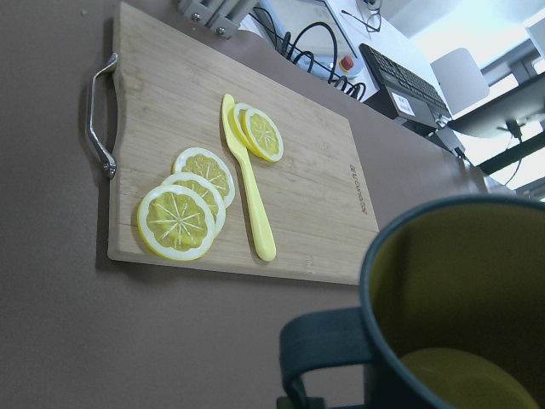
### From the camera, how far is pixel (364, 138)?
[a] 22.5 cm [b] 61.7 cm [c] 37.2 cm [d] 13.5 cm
b

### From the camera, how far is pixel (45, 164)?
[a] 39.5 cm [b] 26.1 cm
b

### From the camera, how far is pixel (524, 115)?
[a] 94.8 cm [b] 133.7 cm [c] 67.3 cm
a

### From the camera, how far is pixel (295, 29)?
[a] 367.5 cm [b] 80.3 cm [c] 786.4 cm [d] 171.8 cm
b

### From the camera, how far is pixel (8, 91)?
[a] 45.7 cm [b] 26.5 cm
b

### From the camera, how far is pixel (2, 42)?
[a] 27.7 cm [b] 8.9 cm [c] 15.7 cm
a

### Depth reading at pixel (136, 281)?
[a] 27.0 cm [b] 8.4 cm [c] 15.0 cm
a

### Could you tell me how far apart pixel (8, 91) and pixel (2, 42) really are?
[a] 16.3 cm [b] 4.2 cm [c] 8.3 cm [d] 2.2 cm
b

